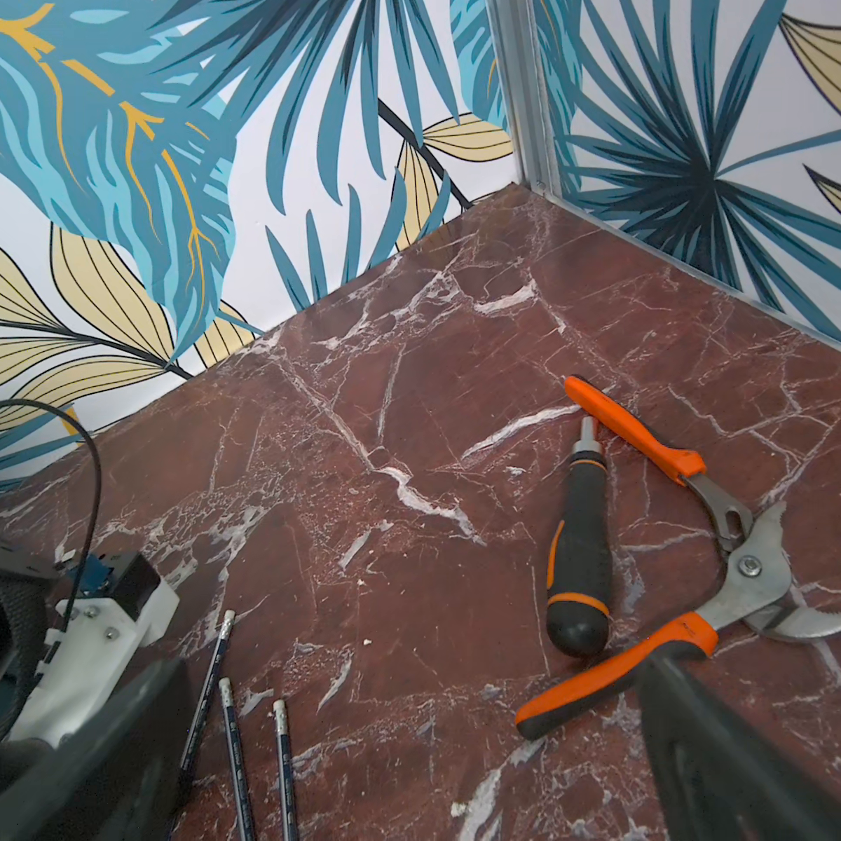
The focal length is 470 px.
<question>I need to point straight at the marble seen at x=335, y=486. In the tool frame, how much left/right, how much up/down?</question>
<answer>In gripper coordinates, pointing the fingers straight at the marble seen at x=335, y=486 calls for a shift of 6.8 centimetres to the left and 14.6 centimetres down.</answer>
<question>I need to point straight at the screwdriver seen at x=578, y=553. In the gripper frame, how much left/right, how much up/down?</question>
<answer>The sideways and vertical offset from the gripper's axis to the screwdriver seen at x=578, y=553 is 9.3 centimetres to the right and 9.7 centimetres down.</answer>
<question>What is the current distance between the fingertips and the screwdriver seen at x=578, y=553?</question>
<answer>Measured at the fingertips, my distance to the screwdriver seen at x=578, y=553 is 19.8 centimetres.</answer>
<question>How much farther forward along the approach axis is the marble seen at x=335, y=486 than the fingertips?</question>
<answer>The fingertips would draw even with the marble seen at x=335, y=486 after a forward move of 27.7 centimetres.</answer>
